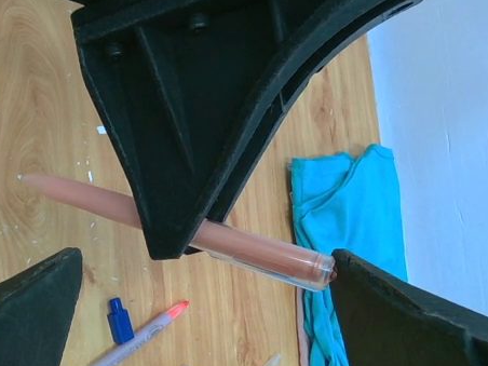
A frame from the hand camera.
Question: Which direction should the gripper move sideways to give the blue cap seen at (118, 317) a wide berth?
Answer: Right.

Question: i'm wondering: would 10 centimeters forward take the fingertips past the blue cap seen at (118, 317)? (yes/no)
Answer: Yes.

